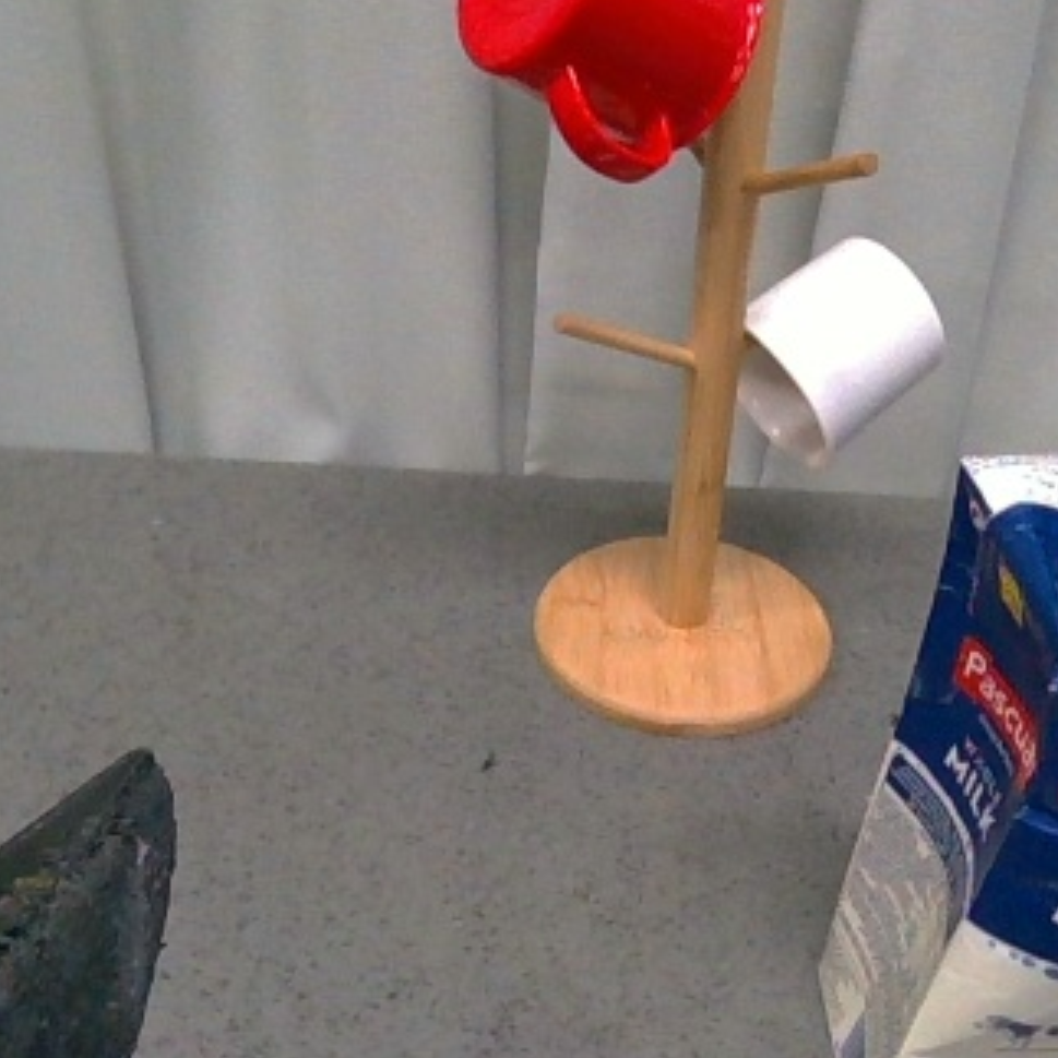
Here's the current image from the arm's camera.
Query: If the red mug were put where the wooden mug tree is and the wooden mug tree where the red mug is, would the wooden mug tree be moving toward the camera?
1: no
2: yes
Result: 2
Query: Turn the image upside down: which of the wooden mug tree or the red mug would now appear lower?
1: the wooden mug tree
2: the red mug
Result: 2
